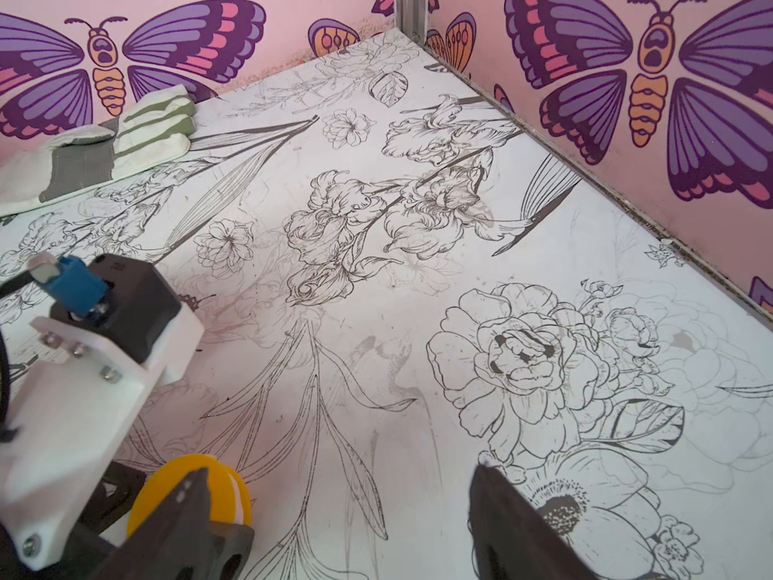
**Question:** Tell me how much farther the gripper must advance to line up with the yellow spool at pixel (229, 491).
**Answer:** 64 mm ahead.

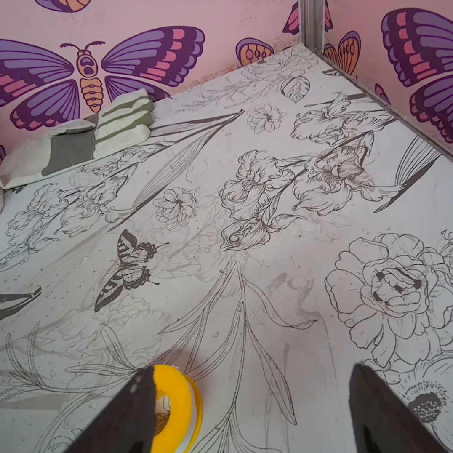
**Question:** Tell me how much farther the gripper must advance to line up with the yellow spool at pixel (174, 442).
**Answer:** 44 mm ahead.

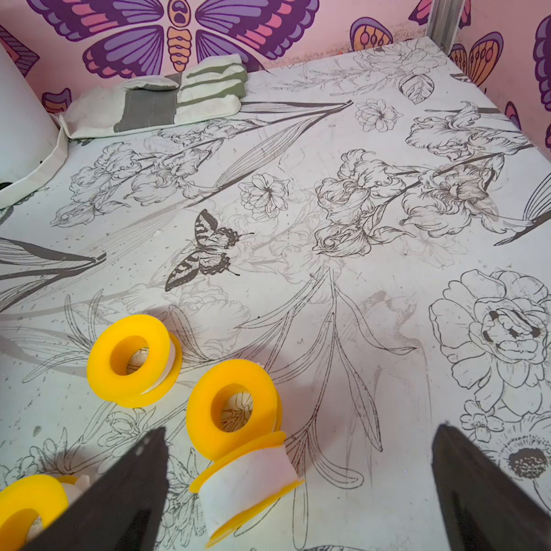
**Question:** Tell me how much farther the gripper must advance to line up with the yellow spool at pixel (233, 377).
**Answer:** 93 mm ahead.

